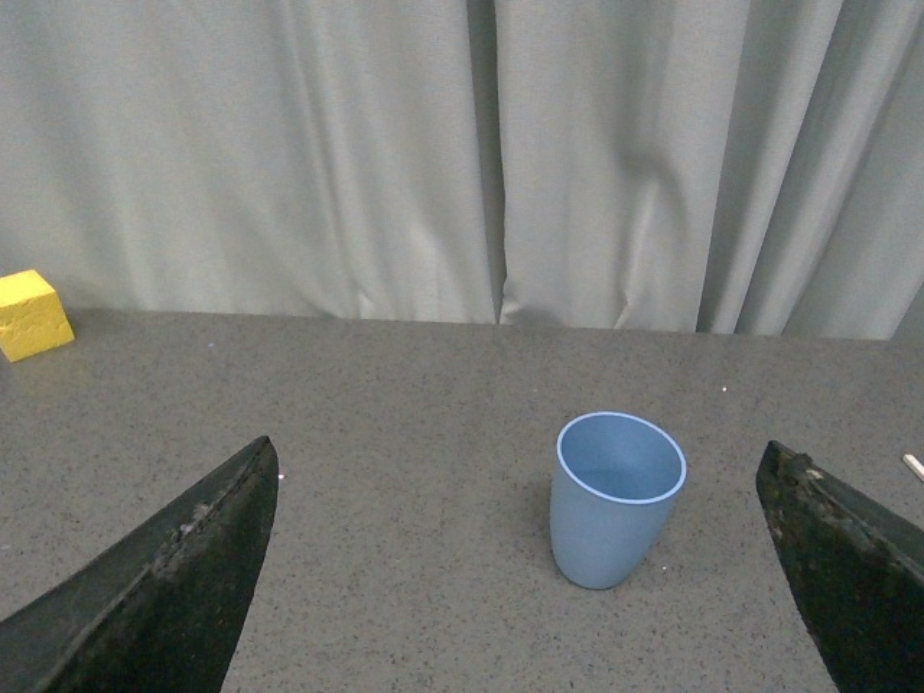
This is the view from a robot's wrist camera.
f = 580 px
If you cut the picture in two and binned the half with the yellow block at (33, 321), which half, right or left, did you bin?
Left
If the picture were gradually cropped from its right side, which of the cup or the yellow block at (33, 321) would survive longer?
The yellow block
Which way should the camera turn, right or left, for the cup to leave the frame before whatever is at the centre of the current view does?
Left
